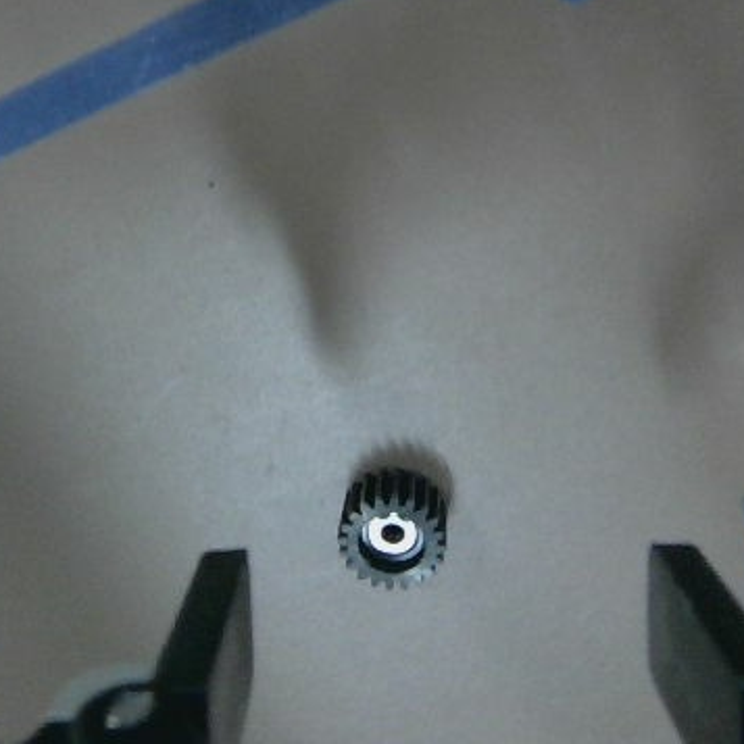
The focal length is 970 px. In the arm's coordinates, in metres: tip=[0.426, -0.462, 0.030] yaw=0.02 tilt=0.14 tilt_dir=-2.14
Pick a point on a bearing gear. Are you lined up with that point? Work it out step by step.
Bearing gear: at (392, 526)
Spot straight below the gripper: (448, 484)
Error right in the picture ≈ -0.011 m
Error up in the picture ≈ -0.007 m
Picture right, in the arm's axes = (cos(yaw), sin(yaw)) = (cos(0.02), sin(0.02)) = (1.000, 0.020)
Picture up, in the arm's axes = (-sin(yaw), cos(yaw)) = (-0.020, 1.000)
Move = error right × picture right + error up × picture up = -0.011 × (1.000, 0.020) + (-0.007) × (-0.020, 1.000) = (-0.011, -0.007) m
Target = tip + move = (0.426, -0.462) + (-0.011, -0.007) = (0.415, -0.469) m
Distance to move = √((-0.011)² + (-0.007)²) = 0.013 m
Lined up (within 0.02 m)? 0.013 < 0.02, so yes
